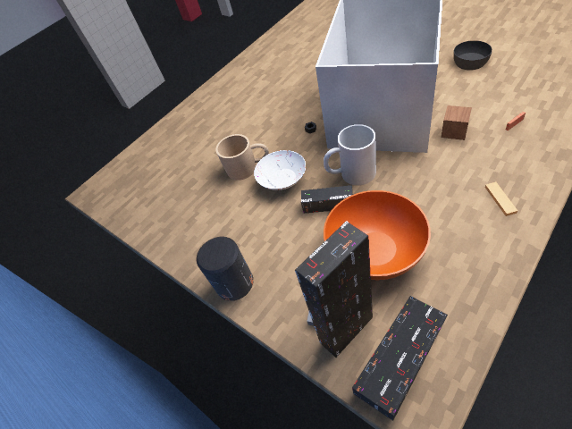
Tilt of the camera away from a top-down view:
39°
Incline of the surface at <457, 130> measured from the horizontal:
90°
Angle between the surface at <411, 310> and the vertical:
79°
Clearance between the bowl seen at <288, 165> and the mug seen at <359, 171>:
4 cm
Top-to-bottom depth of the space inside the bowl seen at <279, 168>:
3 cm
